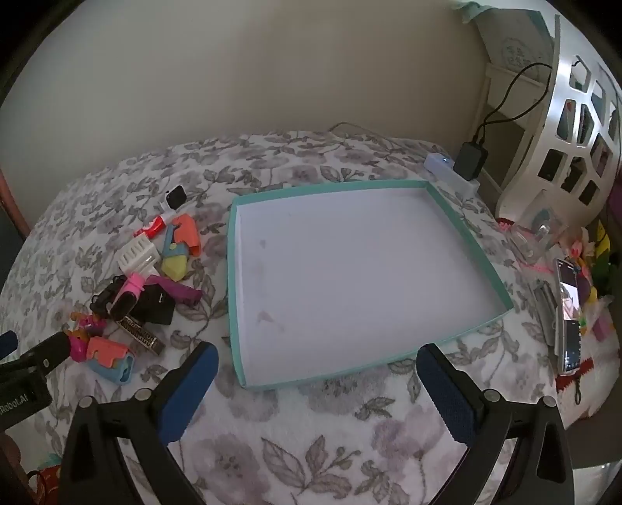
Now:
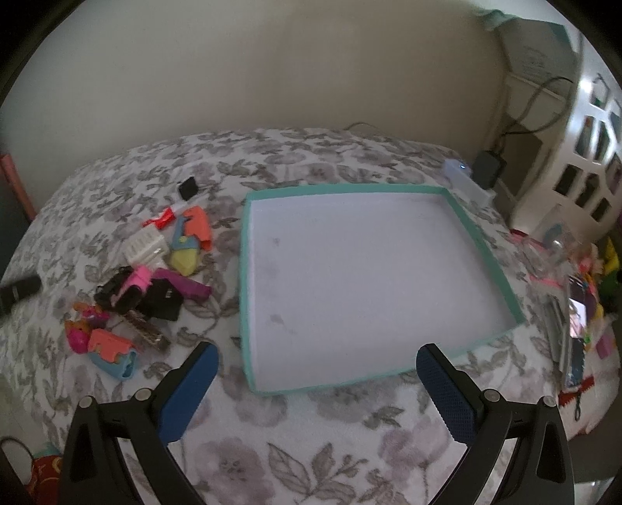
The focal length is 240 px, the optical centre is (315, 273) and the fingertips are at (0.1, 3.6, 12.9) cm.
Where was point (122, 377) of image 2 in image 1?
[120, 382]
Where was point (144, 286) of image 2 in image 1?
[138, 293]
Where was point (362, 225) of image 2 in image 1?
[346, 222]
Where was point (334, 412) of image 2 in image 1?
[325, 405]
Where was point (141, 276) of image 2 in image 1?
[135, 282]
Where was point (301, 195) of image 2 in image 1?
[286, 197]
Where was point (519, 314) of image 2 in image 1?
[508, 300]
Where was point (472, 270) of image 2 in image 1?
[459, 260]
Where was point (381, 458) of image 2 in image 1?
[375, 449]
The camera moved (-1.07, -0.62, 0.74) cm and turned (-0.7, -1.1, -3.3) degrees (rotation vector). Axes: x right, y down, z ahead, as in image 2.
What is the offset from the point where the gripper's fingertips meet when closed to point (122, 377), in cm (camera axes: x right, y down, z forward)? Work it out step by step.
In image 1: (120, 382)
Lens distortion: too large to triangulate
Depth ≈ 16.5 cm
Right of the camera ≈ -19.3 cm
Down from the camera ≈ 10.4 cm
Offset = (right, down, depth) - fingertips = (-19.3, 10.4, 16.5) - (0.1, 3.6, 12.9) = (-19.4, 6.8, 3.6) cm
Between the fingers? no
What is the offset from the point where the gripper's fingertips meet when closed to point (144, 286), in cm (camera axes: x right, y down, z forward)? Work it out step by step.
In image 1: (138, 293)
Lens distortion: too large to triangulate
Depth ≈ 17.9 cm
Right of the camera ≈ -15.6 cm
Down from the camera ≈ 1.2 cm
Offset = (right, down, depth) - fingertips = (-15.6, 1.2, 17.9) - (0.1, 3.6, 12.9) = (-15.7, -2.4, 5.0) cm
Between the fingers? no
